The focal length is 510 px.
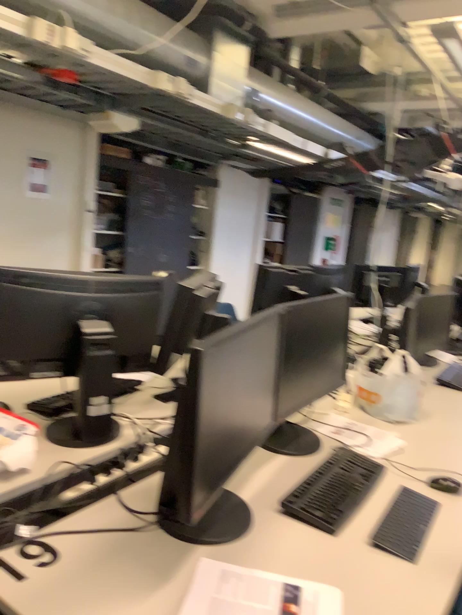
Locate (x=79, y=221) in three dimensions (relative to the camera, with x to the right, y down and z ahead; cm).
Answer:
(-147, -82, 494)

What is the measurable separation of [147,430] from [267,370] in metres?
0.56

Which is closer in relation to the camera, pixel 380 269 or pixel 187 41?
pixel 187 41

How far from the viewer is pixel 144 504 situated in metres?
1.32

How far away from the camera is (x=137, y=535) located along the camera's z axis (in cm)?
118

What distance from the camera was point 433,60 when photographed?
3.77 m

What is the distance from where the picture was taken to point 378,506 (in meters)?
1.41

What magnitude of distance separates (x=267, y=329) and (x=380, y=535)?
0.59 meters

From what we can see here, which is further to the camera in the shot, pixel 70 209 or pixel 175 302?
pixel 70 209

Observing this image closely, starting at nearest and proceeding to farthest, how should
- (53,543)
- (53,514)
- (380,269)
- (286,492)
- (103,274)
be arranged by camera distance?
(53,543), (53,514), (286,492), (103,274), (380,269)

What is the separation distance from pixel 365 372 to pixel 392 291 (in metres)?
2.32

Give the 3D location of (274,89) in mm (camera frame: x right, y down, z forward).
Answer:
(334, -1713, 4035)

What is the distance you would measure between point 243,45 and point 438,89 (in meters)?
1.53

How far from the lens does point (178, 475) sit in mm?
1055

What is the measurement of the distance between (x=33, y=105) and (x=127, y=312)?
10.8 feet

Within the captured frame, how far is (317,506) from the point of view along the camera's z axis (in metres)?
1.35

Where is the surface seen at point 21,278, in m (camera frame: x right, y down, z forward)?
(-0.64, -0.08, 1.55)

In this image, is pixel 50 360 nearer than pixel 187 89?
Yes

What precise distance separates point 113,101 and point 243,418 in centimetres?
269

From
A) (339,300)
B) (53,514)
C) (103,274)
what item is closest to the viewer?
(53,514)

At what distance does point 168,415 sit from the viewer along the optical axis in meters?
1.85

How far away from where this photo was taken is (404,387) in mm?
2107

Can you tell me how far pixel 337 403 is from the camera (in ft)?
7.27
